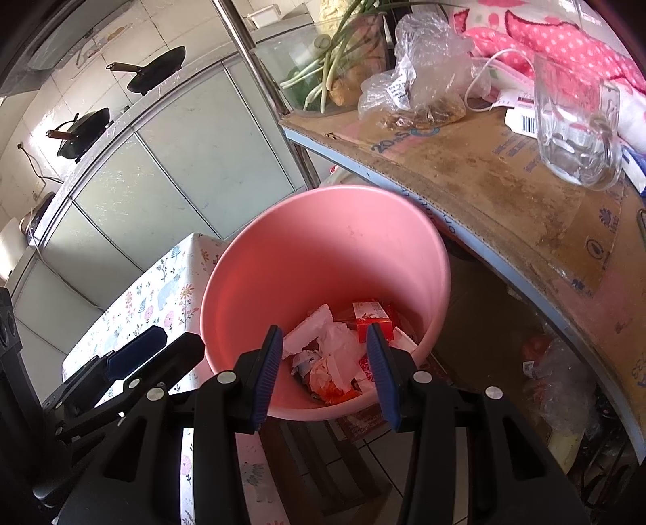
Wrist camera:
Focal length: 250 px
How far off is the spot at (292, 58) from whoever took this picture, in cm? 27.8
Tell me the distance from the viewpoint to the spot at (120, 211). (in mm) 726
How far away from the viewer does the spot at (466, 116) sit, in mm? 206
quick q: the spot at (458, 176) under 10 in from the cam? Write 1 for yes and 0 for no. 1
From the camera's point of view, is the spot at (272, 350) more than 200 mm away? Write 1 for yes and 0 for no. 0
